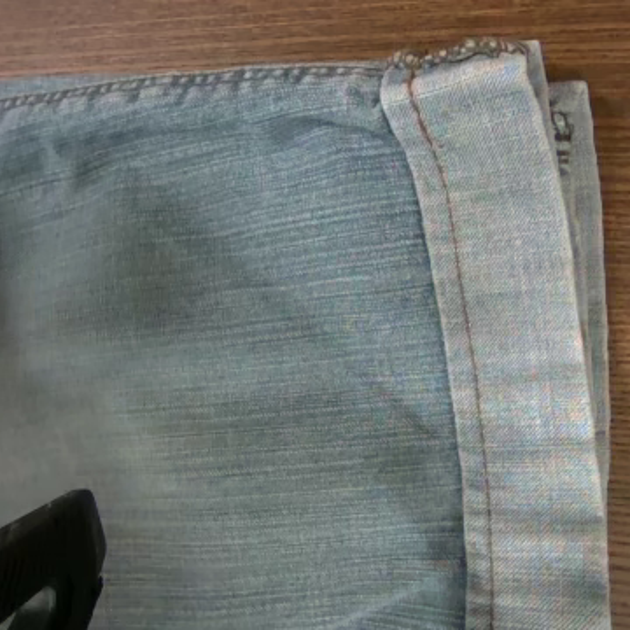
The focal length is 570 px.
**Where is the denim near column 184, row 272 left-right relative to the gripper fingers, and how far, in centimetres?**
It comes to 6.2 centimetres left.

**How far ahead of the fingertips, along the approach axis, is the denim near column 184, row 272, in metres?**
0.090 metres.

